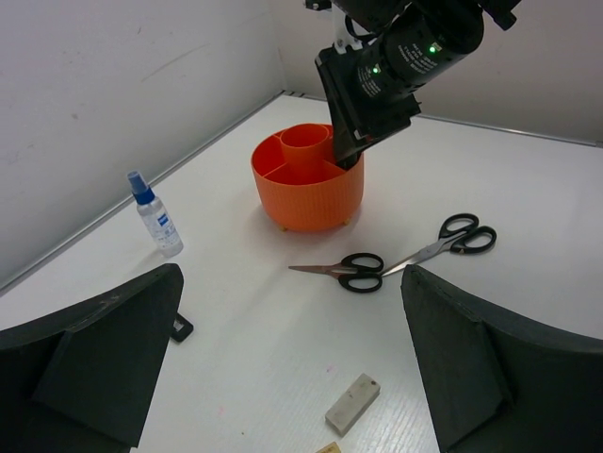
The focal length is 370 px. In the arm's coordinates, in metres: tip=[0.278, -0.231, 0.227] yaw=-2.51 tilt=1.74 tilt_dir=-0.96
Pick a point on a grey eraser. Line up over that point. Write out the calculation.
Grey eraser: pixel (359, 396)
Spot straight below the gripper: below the picture
Gap right in the picture ≈ 0.024 m
Gap up in the picture ≈ 0.048 m
Picture right, in the arm's axes = (cos(yaw), sin(yaw)) = (cos(-2.51), sin(-2.51)) = (-0.807, -0.590)
Picture up, in the arm's axes = (-sin(yaw), cos(yaw)) = (0.590, -0.807)
Move = gap right × picture right + gap up × picture up = 0.024 × (-0.807, -0.590) + 0.048 × (0.590, -0.807) = (0.009, -0.053) m
Goal = tip + move = (0.278, -0.231) + (0.009, -0.053) = (0.287, -0.284) m
Length of the move = √(0.009² + (-0.053)²) = 0.054 m
Lined up already (within 0.02 m)? 0.054 ≥ 0.02, so no
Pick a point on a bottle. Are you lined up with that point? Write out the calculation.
Bottle: pixel (149, 207)
Spot straight below the gripper: below the picture
Gap right in the picture ≈ -0.206 m
Gap up in the picture ≈ 0.256 m
Picture right, in the arm's axes = (cos(yaw), sin(yaw)) = (cos(-2.51), sin(-2.51)) = (-0.807, -0.590)
Picture up, in the arm's axes = (-sin(yaw), cos(yaw)) = (0.590, -0.807)
Move = gap right × picture right + gap up × picture up = -0.206 × (-0.807, -0.590) + 0.256 × (0.590, -0.807) = (0.317, -0.085) m
Goal = tip + move = (0.278, -0.231) + (0.317, -0.085) = (0.595, -0.316) m
Length of the move = √(0.317² + (-0.085)²) = 0.328 m
Lined up (within 0.02 m)? 0.328 ≥ 0.02, so no
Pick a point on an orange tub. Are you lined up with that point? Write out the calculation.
Orange tub: pixel (308, 193)
Spot straight below the gripper: below the picture
Gap right in the picture ≈ -0.010 m
Gap up in the picture ≈ 0.253 m
Picture right, in the arm's axes = (cos(yaw), sin(yaw)) = (cos(-2.51), sin(-2.51)) = (-0.807, -0.590)
Picture up, in the arm's axes = (-sin(yaw), cos(yaw)) = (0.590, -0.807)
Move = gap right × picture right + gap up × picture up = -0.010 × (-0.807, -0.590) + 0.253 × (0.590, -0.807) = (0.157, -0.198) m
Goal = tip + move = (0.278, -0.231) + (0.157, -0.198) = (0.435, -0.429) m
Length of the move = √(0.157² + (-0.198)²) = 0.253 m
Lined up (within 0.02 m)? 0.253 ≥ 0.02, so no
